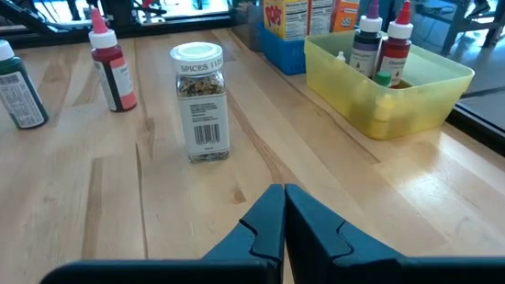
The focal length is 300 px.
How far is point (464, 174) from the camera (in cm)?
29.0
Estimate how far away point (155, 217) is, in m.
0.248
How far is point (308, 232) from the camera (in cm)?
7.5
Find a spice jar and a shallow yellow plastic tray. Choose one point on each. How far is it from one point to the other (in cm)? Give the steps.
Spice jar: at (198, 60), depth ~ 24.1 cm
Shallow yellow plastic tray: at (389, 113), depth ~ 30.9 cm
Gap in the image plane ~ 18.7 cm
Depth gap = 30.9 - 24.1 = 6.8 cm
Straight-line distance = sqrt(gap in the image plane**2 + depth gap**2) = sqrt(18.7**2 + 6.8**2) = 19.9 cm
